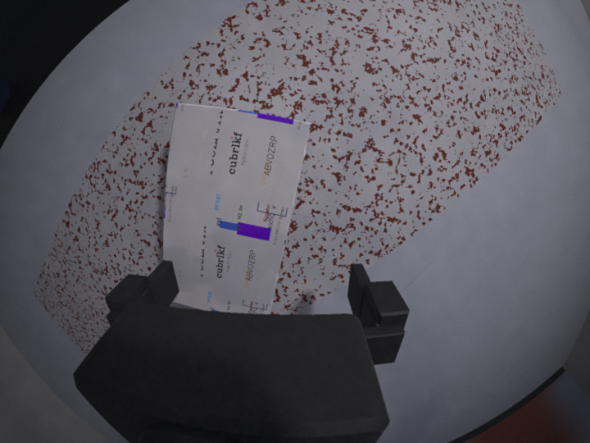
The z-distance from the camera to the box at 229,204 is 136 mm.
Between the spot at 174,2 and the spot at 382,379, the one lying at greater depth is the spot at 382,379.
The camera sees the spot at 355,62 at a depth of 139 mm.
